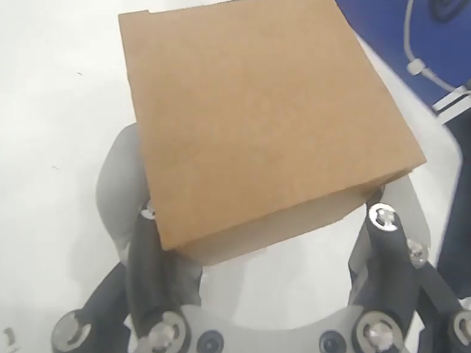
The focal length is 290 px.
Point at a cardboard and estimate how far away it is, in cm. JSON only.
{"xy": [269, 124], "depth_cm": 8.3}
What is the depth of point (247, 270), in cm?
19.7
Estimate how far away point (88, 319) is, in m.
0.071
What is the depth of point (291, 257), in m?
0.218
